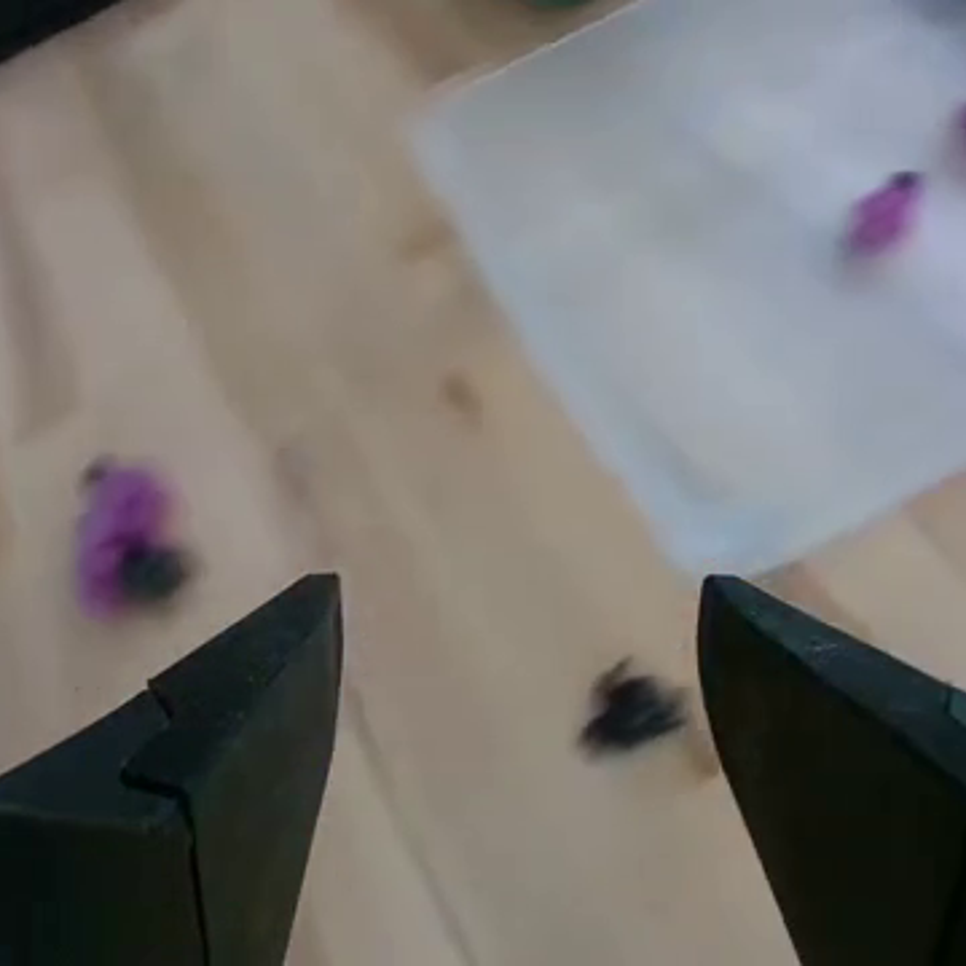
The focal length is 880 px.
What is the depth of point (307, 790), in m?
0.089
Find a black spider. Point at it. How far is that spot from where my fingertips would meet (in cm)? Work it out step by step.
Where the fingertips would meet: pixel (536, 628), depth ≈ 10.9 cm
Black spider: pixel (629, 704), depth ≈ 25.1 cm
Ahead = object depth − fingertip depth = 25.1 − 10.9 = 14.2 cm
Right of the fingertips ≈ 4.1 cm
Down from the fingertips ≈ 4.6 cm
Total distance = √(ahead² + right² + down²) = √(14.2² + 4.1² + 4.6²) = 15.5 cm
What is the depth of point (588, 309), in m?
0.324
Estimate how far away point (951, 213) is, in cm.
31.1
